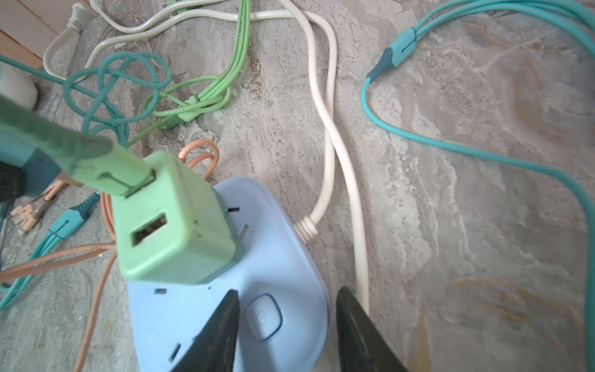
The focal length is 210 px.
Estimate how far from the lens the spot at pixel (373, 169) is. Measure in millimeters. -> approximately 134 mm
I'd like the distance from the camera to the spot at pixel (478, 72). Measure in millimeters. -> approximately 136 mm
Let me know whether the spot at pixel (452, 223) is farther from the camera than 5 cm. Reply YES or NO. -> YES
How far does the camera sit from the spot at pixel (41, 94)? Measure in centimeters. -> approximately 27.6 cm
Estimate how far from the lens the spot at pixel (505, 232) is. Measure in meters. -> approximately 0.106 m
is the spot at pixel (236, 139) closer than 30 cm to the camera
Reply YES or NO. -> YES
